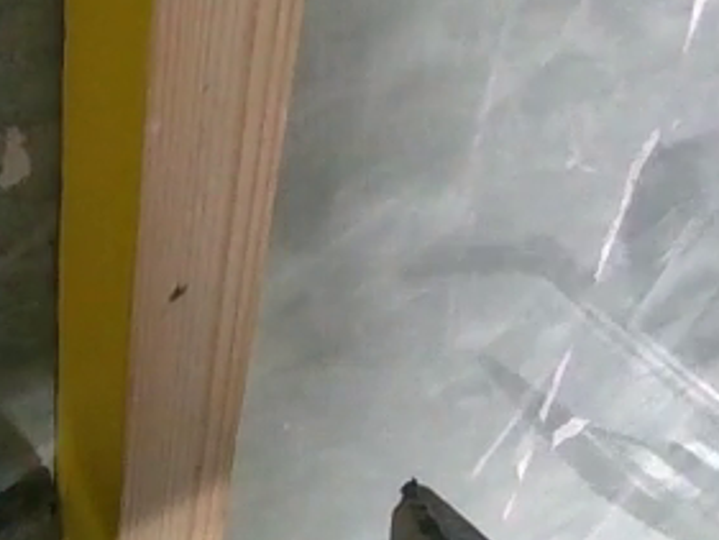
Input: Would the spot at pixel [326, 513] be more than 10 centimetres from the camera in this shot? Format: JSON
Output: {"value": true}
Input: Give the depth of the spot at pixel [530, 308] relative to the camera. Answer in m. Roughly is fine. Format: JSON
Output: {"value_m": 0.18}
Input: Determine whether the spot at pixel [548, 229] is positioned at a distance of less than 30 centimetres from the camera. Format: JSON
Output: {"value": true}
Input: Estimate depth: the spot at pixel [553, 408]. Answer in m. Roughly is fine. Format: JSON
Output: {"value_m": 0.20}
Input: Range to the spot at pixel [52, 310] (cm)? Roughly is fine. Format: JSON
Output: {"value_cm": 13}
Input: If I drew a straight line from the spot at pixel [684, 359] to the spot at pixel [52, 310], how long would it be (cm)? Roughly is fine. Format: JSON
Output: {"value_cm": 14}
